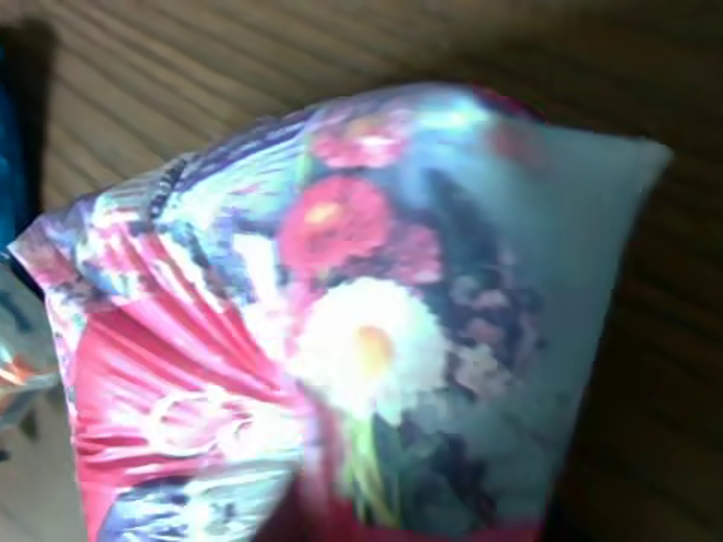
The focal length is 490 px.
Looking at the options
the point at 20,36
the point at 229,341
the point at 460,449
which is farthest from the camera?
the point at 20,36

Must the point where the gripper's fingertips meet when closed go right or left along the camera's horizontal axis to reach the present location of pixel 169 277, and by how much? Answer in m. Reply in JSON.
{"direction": "left", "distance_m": 0.040}

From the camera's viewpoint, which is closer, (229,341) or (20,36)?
(229,341)

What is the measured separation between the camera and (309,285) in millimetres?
69

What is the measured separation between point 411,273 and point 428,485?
26 millimetres

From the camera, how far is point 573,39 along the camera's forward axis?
9.3 centimetres

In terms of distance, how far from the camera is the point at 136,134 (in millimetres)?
170

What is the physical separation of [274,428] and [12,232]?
0.589ft

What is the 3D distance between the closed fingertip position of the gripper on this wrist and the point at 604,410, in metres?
0.047

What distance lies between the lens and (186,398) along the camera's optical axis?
88mm

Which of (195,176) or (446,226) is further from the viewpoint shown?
(195,176)

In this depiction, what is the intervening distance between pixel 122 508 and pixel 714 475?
0.117 m

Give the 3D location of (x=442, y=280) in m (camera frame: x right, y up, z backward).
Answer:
(0.010, -0.001, -0.061)

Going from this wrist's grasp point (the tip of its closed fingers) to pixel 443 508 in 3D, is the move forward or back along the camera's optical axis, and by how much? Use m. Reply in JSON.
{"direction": "back", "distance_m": 0.038}

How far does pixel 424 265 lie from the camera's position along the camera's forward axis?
0.202ft

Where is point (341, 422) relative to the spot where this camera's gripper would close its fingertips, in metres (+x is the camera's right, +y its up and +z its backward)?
(-0.009, 0.014, 0.030)

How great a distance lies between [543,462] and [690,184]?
0.202 ft

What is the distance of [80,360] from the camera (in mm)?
97

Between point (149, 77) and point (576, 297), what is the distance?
152 mm

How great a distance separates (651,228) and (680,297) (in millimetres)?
15

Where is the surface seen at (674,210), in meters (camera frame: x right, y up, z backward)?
(0.060, 0.012, -0.089)

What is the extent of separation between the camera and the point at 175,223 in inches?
3.44

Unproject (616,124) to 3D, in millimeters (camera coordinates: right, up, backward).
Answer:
(50, 29, -92)

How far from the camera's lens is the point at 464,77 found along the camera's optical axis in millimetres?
106

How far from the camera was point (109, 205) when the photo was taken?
0.097 m

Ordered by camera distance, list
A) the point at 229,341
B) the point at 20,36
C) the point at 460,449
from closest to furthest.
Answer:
1. the point at 460,449
2. the point at 229,341
3. the point at 20,36
